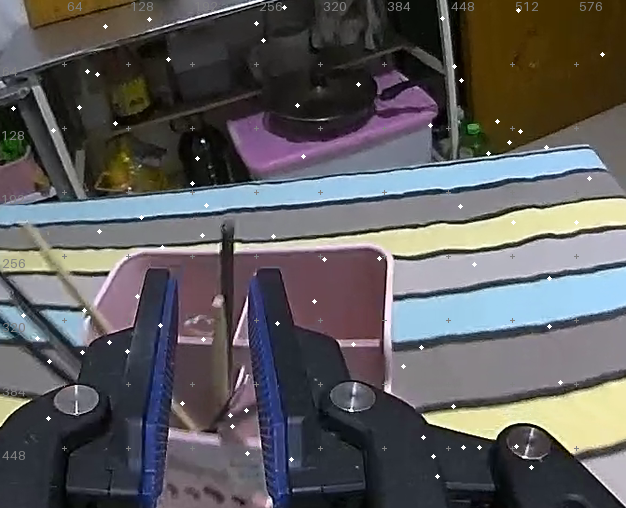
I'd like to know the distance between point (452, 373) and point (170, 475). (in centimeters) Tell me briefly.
The distance of point (452, 373) from point (170, 475) is about 19.3 cm.
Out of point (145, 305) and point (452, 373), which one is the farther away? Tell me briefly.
Between point (145, 305) and point (452, 373), the object deeper in the scene is point (452, 373).
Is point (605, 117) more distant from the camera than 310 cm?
No
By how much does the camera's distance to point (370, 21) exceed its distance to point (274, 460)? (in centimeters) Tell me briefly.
Relative to the camera, point (370, 21) is deeper than point (274, 460) by 150.9 cm.
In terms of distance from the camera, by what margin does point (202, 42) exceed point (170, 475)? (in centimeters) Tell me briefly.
The additional distance from the camera to point (202, 42), beyond point (170, 475), is 120.8 cm.
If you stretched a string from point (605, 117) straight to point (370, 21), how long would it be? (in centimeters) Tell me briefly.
The direct distance between point (605, 117) and point (370, 21) works out to 97.0 cm.
